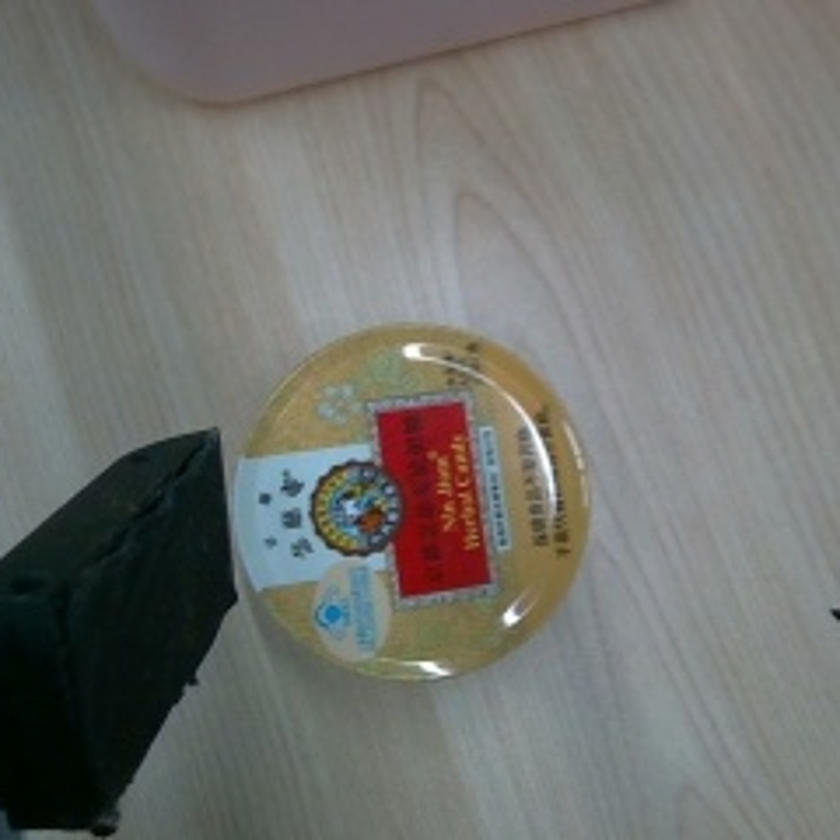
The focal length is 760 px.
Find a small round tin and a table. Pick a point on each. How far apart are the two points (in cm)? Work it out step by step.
Small round tin: at (411, 502), depth ~ 14.6 cm
Table: at (820, 229), depth ~ 19.5 cm
Gap across the image ~ 12.0 cm
Depth gap = 19.5 - 14.6 = 4.9 cm
Total distance = sqrt(gap across the image**2 + depth gap**2) = sqrt(12.0**2 + 4.9**2) = 13.0 cm
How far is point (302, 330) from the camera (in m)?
0.173
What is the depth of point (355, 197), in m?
0.178
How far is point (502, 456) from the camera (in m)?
0.149
